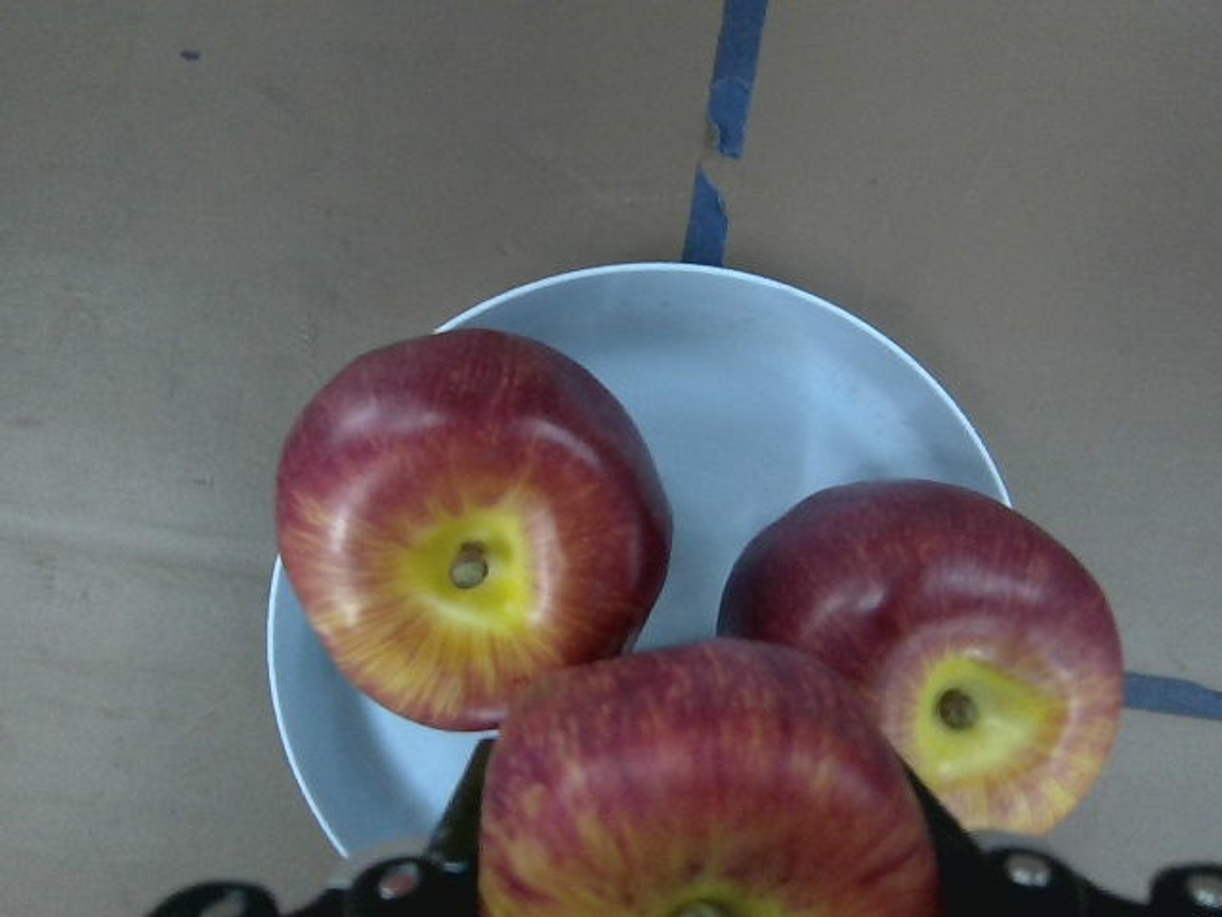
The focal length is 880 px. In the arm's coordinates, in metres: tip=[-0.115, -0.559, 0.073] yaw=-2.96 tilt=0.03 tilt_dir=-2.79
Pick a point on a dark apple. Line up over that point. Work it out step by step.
Dark apple: at (715, 778)
Spot straight below the gripper: (653, 659)
Gap right in the image ≈ -0.001 m
Gap up in the image ≈ 0.026 m (as if seen from straight overhead; perspective puts the point's pixel below the landing spot)
Image right, in the arm's axes = (cos(yaw), sin(yaw)) = (cos(-2.96), sin(-2.96)) = (-0.984, -0.181)
Image up, in the arm's axes = (-sin(yaw), cos(yaw)) = (0.181, -0.984)
Move = gap right * image right + gap up * image up = -0.001 * (-0.984, -0.181) + 0.026 * (0.181, -0.984) = (0.006, -0.025) m
New position = tip + move = (-0.115, -0.559) + (0.006, -0.025) = (-0.109, -0.584) m
Length of the move = sqrt(0.006^2 + (-0.025)^2) = 0.026 m
Lined up to begin with (within 0.02 m)? 0.026 >= 0.02, so no
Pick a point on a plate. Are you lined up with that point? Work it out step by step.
Plate: at (766, 396)
Spot straight below the gripper: (653, 659)
Gap right in the image ≈ 0.028 m
Gap up in the image ≈ 0.068 m
Image right, in the arm's axes = (cos(yaw), sin(yaw)) = (cos(-2.96), sin(-2.96)) = (-0.984, -0.181)
Image up, in the arm's axes = (-sin(yaw), cos(yaw)) = (0.181, -0.984)
Move = gap right * image right + gap up * image up = 0.028 * (-0.984, -0.181) + 0.068 * (0.181, -0.984) = (-0.015, -0.072) m
New position = tip + move = (-0.115, -0.559) + (-0.015, -0.072) = (-0.130, -0.631) m
Length of the move = sqrt((-0.015)^2 + (-0.072)^2) = 0.074 m
Lined up (within 0.02 m)? 0.074 >= 0.02, so no
